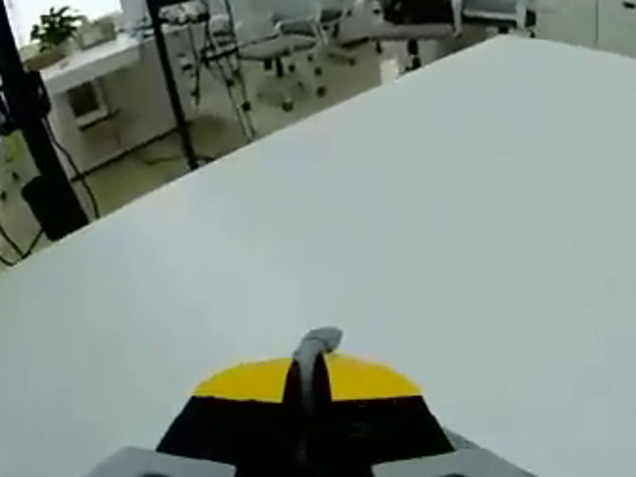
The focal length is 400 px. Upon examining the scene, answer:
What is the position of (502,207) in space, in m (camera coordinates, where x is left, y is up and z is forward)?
(-0.127, 0.018, 0.255)

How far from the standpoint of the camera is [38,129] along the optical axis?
41.7cm

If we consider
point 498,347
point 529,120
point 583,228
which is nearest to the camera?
point 498,347

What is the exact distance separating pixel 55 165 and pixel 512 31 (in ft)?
8.161

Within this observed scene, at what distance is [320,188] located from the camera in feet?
1.010

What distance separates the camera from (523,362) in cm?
16.4

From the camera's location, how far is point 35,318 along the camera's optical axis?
22.6 cm

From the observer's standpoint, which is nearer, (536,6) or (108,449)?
(108,449)

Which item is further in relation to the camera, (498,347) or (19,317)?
(19,317)

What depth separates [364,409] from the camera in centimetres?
9.0

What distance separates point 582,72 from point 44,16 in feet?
9.395

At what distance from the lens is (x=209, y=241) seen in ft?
0.903

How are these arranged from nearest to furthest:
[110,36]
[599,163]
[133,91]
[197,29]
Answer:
[599,163] < [197,29] < [110,36] < [133,91]

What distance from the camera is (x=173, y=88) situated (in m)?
1.418

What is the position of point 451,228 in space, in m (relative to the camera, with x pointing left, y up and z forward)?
(-0.085, 0.005, 0.247)

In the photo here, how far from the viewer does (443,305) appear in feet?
0.658

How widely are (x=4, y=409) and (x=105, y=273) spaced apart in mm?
126

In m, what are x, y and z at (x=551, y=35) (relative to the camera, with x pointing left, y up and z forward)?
(-1.398, 1.121, 1.835)

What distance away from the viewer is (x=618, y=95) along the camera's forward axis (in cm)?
37.0

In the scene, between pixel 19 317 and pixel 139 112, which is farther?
pixel 139 112

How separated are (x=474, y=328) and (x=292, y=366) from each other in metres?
0.114

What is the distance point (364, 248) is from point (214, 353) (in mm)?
108

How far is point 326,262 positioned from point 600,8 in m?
2.342
